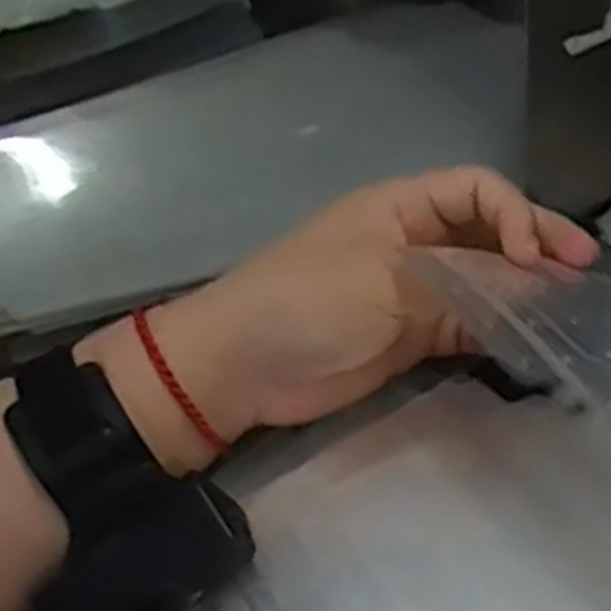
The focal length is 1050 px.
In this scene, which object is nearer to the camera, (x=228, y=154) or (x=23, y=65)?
(x=228, y=154)

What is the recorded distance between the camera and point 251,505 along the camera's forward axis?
0.385 metres

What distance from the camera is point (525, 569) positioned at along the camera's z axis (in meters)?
0.337

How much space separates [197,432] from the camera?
1.256 feet

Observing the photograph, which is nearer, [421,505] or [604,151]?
[421,505]

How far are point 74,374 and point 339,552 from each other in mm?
111

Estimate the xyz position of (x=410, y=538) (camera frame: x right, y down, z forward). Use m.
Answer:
(0.036, 0.081, 0.358)

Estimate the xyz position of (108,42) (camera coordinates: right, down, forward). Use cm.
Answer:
(-10.9, -14.6, 60.6)

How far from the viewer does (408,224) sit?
0.387m

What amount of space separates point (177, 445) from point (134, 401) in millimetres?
25

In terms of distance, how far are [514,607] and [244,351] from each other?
0.422 feet

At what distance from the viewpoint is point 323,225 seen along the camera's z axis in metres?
0.377

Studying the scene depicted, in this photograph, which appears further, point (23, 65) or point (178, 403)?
point (23, 65)

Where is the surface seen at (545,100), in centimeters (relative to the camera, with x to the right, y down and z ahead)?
(10.3, -8.7, 44.4)

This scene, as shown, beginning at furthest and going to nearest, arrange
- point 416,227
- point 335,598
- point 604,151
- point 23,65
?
point 23,65 → point 604,151 → point 416,227 → point 335,598

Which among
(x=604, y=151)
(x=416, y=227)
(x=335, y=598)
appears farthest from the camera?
(x=604, y=151)

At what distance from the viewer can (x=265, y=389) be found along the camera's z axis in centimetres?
38.6

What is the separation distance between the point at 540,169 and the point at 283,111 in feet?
0.448

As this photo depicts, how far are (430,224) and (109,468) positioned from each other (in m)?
0.146

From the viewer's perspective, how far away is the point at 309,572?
358mm

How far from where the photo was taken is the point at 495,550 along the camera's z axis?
1.131 feet

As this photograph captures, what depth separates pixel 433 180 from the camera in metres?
0.387

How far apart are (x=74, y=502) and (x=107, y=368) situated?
47 millimetres
